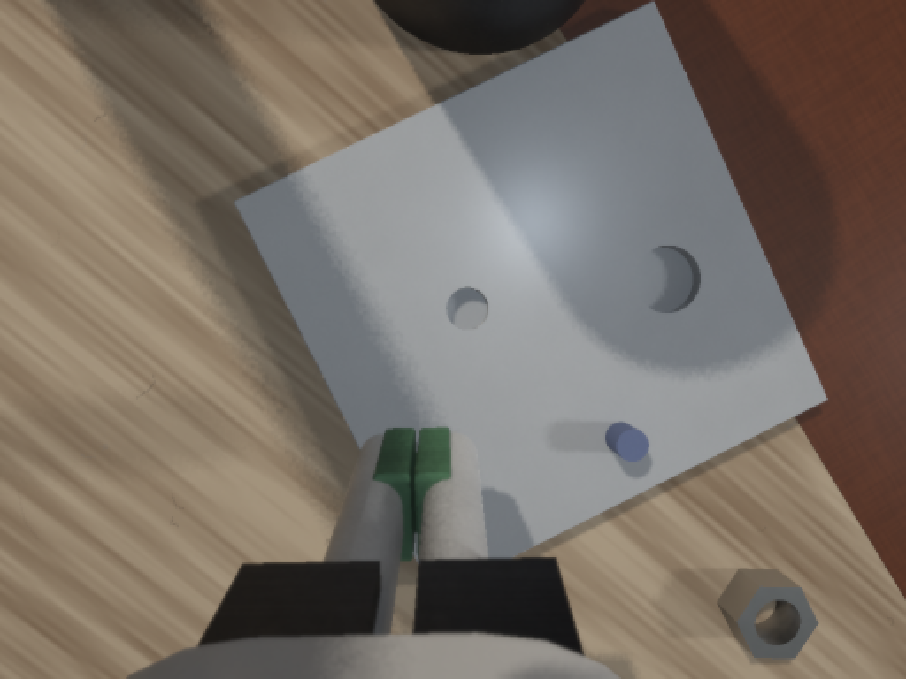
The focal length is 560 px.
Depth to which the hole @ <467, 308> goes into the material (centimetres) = 0.6 cm
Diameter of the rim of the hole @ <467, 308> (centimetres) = 1.4 cm
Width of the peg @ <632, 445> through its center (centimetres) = 1.1 cm
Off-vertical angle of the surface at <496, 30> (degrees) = 2 degrees
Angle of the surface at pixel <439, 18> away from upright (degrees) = 2 degrees
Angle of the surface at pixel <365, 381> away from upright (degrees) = 90 degrees
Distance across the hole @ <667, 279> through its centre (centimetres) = 2.3 cm
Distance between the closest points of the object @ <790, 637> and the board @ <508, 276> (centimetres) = 4.6 cm
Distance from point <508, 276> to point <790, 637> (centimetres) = 16.1 cm
